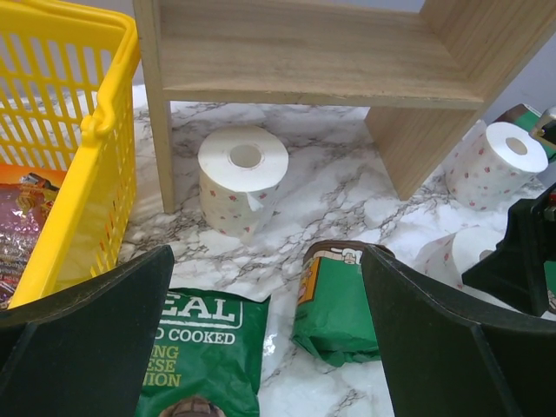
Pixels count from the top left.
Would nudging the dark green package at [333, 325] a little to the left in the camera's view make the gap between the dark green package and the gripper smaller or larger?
smaller
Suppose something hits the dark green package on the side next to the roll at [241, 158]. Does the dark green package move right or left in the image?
right
